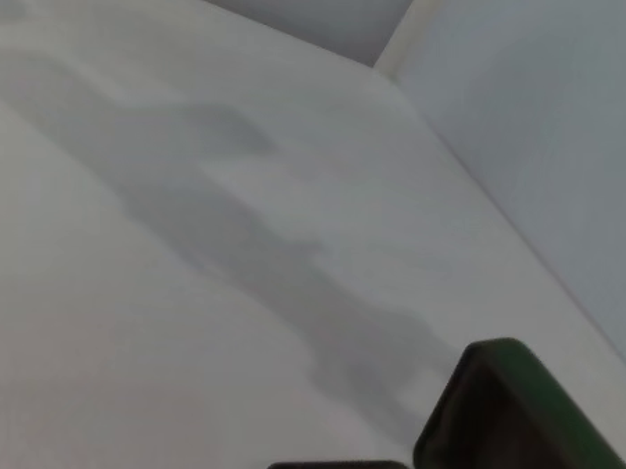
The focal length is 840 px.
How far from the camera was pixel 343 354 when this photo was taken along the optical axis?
33.6cm

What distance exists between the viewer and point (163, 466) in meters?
0.242

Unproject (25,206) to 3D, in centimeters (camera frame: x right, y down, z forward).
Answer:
(-10.4, -1.0, 30.4)

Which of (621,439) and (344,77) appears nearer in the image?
(621,439)

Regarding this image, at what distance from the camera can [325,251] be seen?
0.397 meters

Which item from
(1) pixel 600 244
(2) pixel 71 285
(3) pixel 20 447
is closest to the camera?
(3) pixel 20 447

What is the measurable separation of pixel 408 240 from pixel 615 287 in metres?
0.124

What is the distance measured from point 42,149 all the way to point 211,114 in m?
0.129

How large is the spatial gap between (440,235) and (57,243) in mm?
249

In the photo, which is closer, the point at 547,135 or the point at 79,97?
the point at 79,97

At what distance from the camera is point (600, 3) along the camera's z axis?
51.3 cm

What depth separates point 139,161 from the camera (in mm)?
372

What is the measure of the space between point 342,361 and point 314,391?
29 millimetres

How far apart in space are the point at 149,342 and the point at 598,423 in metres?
0.234

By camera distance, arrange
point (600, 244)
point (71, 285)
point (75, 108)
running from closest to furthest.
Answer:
point (71, 285)
point (75, 108)
point (600, 244)

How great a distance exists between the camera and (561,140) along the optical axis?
1.719 feet

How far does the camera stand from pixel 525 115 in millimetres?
551

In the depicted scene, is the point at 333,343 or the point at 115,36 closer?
the point at 333,343

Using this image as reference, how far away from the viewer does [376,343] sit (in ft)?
1.168

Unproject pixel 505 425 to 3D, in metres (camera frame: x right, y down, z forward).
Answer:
(0.055, 0.054, 0.240)

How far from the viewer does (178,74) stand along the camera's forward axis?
471 millimetres

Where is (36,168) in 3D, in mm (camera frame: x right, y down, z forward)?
(-107, -26, 326)

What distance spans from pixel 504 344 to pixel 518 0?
0.381 m
